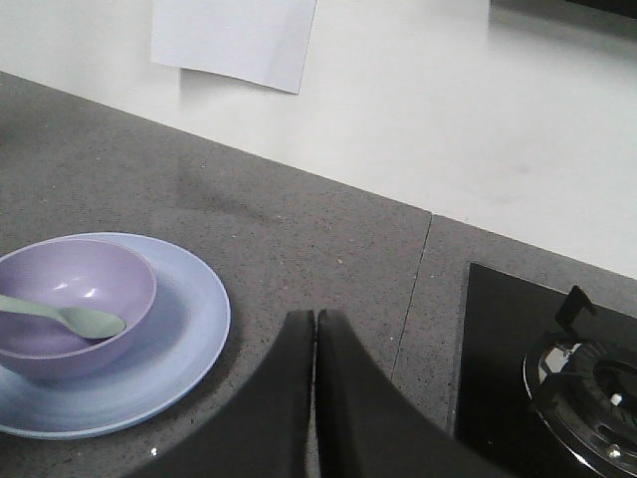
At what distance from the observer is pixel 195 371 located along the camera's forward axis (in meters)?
0.39

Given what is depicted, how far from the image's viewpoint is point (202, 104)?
2.494 feet

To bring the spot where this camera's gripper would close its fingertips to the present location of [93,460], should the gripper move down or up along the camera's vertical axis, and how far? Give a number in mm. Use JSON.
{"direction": "down", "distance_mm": 135}

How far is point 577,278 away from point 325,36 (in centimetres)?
45.9

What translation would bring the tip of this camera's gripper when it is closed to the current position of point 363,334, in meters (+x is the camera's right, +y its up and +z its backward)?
(0.045, -0.082, -0.372)

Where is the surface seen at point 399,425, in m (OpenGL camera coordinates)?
(0.012, -0.029, -0.071)

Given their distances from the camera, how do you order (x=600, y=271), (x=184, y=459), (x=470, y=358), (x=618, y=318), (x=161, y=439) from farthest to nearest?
(x=600, y=271)
(x=618, y=318)
(x=470, y=358)
(x=161, y=439)
(x=184, y=459)

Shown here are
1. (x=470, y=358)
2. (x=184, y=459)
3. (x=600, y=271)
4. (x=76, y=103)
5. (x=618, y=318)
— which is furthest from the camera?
(x=76, y=103)

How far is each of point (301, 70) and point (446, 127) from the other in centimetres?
21.3

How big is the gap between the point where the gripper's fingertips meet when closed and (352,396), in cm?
4.1

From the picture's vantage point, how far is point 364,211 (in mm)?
689

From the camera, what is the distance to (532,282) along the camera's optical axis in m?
0.62

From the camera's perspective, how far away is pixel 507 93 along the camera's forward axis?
2.023ft

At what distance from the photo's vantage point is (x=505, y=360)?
49.3cm

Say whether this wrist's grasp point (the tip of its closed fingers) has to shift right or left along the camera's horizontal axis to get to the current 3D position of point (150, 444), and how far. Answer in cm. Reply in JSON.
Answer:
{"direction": "left", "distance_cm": 12.1}

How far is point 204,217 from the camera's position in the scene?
1.988 ft

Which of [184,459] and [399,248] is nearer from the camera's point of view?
[184,459]

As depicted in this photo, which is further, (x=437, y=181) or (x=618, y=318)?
(x=437, y=181)

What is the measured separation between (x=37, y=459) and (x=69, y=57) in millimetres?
660

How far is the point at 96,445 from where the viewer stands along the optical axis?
1.150 ft

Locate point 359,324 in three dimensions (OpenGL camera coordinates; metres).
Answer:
(0.042, -0.105, -0.503)

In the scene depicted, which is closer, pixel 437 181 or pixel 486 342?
pixel 486 342

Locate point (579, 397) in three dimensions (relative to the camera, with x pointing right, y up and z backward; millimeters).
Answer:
(229, -155, -436)

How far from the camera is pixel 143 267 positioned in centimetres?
42.8

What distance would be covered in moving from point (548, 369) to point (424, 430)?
18.61 inches

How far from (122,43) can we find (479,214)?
0.59 m

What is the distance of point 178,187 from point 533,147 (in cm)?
46.3
